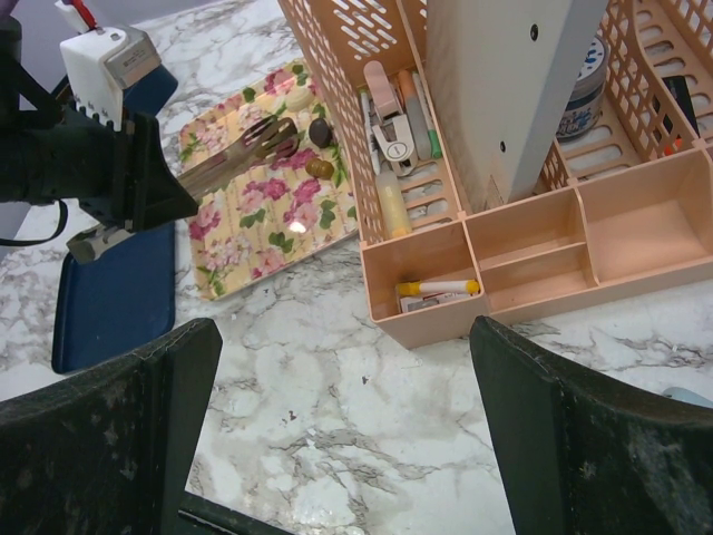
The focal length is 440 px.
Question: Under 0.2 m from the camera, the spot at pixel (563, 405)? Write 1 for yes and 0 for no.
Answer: 1

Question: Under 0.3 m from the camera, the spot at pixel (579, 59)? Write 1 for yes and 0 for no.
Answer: 1

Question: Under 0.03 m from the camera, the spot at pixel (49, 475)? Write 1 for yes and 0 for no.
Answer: 0

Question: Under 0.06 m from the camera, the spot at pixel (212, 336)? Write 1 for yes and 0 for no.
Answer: 0

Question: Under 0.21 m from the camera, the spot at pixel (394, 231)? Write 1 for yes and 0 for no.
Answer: 0

